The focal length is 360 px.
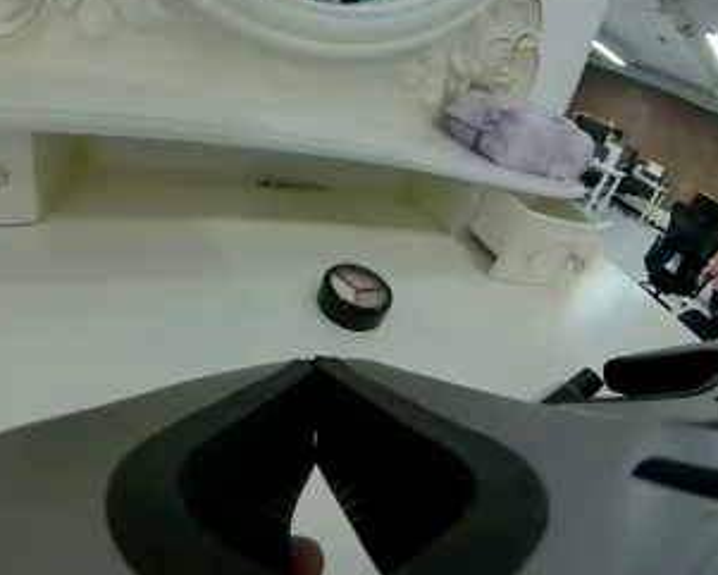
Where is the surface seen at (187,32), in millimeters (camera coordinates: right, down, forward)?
(-141, -204, 224)

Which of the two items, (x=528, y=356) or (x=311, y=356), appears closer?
(x=311, y=356)

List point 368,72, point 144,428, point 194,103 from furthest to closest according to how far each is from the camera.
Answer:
point 368,72 > point 194,103 > point 144,428

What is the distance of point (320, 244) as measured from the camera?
0.305 meters

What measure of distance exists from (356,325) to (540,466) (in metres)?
0.176

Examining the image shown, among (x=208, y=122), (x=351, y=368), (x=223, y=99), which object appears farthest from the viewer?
(x=223, y=99)

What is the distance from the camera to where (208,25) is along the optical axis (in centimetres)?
22.5

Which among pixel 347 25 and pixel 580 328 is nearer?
pixel 347 25

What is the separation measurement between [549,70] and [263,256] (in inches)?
20.52

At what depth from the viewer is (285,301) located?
24.0cm

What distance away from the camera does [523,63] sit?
38.7 centimetres

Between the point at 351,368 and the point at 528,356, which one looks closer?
the point at 351,368

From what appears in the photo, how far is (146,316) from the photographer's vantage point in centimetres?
18.9

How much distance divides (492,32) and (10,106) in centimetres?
45.7

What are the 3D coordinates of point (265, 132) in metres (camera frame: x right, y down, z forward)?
(-0.061, -0.100, 0.216)

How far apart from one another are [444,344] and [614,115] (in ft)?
17.844

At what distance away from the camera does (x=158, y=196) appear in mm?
269

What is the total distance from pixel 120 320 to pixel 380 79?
1.061 ft

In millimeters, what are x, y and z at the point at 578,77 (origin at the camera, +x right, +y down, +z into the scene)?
(396, -335, 512)

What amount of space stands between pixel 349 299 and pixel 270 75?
0.711 ft

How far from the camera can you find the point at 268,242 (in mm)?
280

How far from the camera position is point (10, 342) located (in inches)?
5.48

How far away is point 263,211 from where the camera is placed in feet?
1.021
